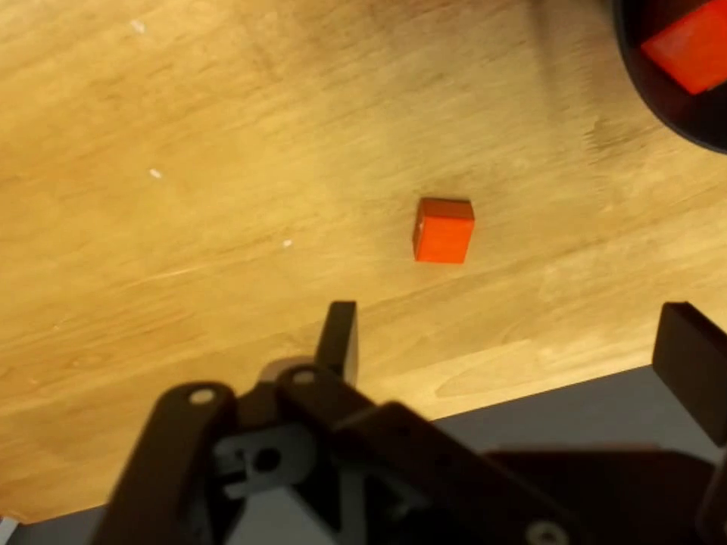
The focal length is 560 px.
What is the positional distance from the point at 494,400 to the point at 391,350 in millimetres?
104

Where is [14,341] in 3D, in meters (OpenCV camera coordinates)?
(-0.222, 0.044, 0.377)

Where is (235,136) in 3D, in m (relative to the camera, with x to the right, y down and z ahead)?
(-0.061, -0.066, 0.276)

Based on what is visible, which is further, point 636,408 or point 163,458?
point 636,408

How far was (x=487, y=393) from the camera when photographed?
16.76 inches

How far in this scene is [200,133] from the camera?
0.28 metres

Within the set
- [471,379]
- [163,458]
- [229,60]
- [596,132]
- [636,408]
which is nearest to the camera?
[163,458]

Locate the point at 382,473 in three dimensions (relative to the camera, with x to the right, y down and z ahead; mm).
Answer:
(3, 31, 86)

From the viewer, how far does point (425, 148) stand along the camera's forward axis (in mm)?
280

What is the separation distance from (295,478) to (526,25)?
212 mm

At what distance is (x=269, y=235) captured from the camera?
0.32 m

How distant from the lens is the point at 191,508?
83mm

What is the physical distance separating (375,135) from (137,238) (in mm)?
146

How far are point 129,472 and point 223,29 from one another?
0.20m

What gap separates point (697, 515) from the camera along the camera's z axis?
0.226ft

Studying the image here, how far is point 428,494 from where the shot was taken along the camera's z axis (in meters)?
0.08

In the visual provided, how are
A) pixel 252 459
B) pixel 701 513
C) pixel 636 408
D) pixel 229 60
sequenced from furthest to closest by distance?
pixel 636 408
pixel 229 60
pixel 252 459
pixel 701 513

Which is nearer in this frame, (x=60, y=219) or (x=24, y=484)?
(x=60, y=219)

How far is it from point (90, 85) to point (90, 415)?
0.27m

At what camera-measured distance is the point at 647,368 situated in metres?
0.42

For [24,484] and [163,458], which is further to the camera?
[24,484]

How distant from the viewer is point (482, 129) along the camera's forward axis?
0.27m

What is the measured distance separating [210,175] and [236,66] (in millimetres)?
61
